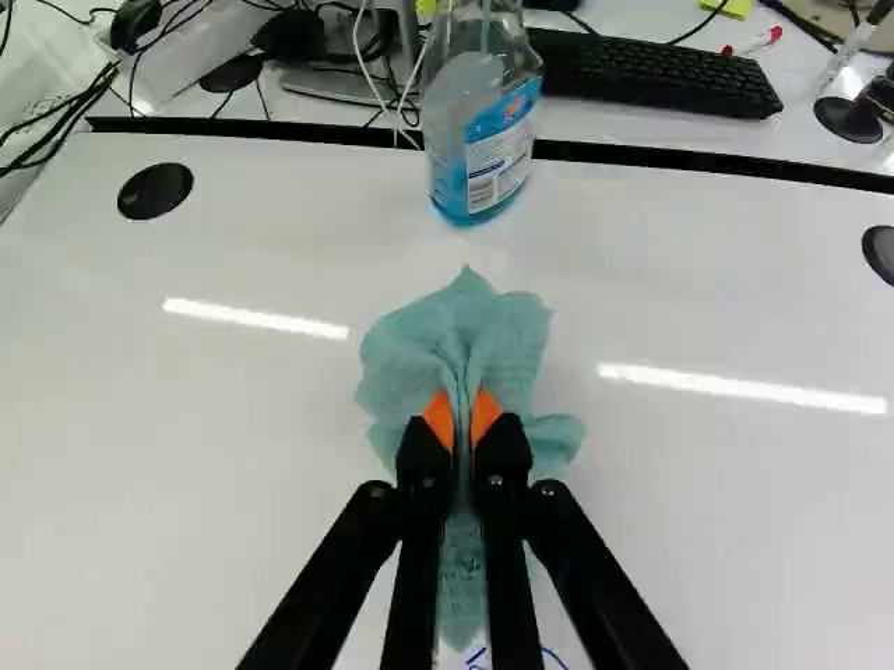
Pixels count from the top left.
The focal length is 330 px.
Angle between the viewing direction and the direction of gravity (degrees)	24
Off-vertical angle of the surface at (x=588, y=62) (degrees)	88
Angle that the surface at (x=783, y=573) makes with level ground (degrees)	0
